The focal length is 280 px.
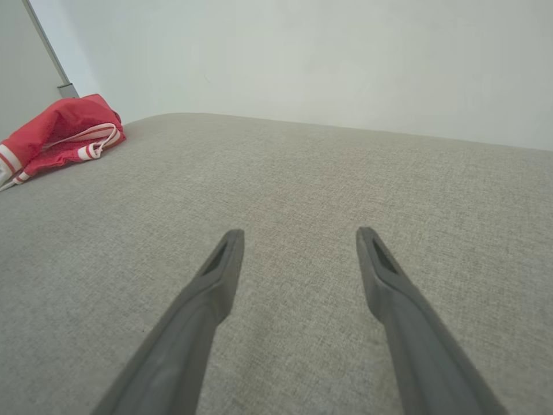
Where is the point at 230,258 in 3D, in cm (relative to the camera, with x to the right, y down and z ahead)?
(-1.5, 1.7, 9.5)

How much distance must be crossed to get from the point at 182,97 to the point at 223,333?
0.767 meters

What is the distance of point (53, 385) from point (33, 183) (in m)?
0.297

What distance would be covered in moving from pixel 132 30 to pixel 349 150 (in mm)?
770

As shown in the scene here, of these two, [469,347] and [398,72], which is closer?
[469,347]

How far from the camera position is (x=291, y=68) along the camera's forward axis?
1.804 ft

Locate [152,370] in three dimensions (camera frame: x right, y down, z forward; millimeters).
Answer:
(-26, 34, 59)

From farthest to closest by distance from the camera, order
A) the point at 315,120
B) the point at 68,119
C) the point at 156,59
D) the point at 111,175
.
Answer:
1. the point at 156,59
2. the point at 315,120
3. the point at 68,119
4. the point at 111,175

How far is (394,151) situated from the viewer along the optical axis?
10.34 inches

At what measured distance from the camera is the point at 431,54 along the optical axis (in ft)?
1.312

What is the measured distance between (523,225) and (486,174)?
0.222 ft

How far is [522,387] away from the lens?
84mm

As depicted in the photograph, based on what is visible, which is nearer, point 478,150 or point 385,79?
point 478,150

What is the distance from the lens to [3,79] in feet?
2.785

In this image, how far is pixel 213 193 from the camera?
24.0 cm

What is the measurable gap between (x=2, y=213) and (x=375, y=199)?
1.184 ft

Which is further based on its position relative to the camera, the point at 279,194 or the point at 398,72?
the point at 398,72

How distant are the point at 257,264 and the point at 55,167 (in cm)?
35.0

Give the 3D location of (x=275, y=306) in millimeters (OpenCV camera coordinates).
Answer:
(0, 50, 139)

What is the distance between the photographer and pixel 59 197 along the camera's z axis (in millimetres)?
296

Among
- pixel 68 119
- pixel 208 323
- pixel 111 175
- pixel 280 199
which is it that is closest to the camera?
pixel 208 323

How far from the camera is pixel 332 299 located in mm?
134

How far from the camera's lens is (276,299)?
142mm
